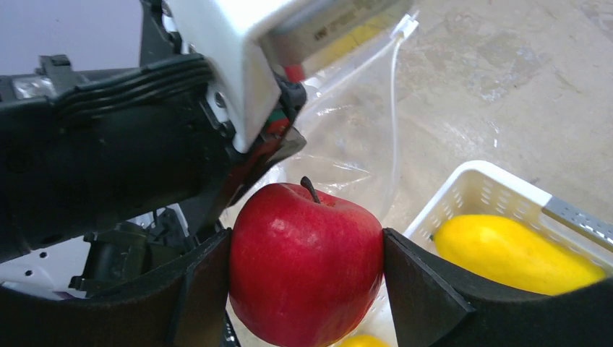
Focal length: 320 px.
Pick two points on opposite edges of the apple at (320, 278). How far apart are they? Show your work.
Real span ≈ 6.0 cm
Edges: (233, 231), (371, 305)
Apparent span = √((371 - 233)² + (305 - 231)²) = 157 px
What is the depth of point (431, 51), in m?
0.400
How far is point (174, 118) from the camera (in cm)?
10.9
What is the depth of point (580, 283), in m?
0.225
